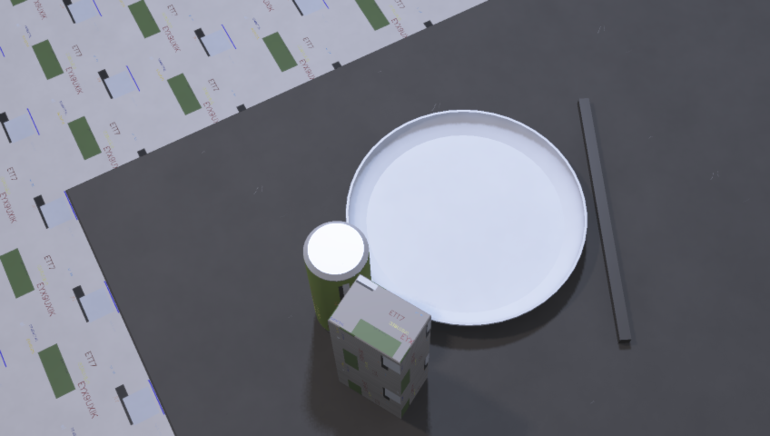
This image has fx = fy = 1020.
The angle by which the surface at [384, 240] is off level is 0 degrees.
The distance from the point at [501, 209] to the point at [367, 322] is 0.255 m.
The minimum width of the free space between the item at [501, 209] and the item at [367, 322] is 0.037 m.
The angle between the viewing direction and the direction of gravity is 26 degrees.
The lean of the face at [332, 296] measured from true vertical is 0 degrees.
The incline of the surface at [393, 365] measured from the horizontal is 89 degrees.
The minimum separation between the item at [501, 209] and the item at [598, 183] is 0.017 m.
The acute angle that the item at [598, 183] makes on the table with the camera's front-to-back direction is 1 degree.
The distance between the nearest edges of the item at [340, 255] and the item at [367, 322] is 0.010 m.
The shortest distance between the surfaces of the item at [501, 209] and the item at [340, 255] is 0.004 m.
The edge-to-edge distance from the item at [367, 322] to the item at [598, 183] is 0.174 m.
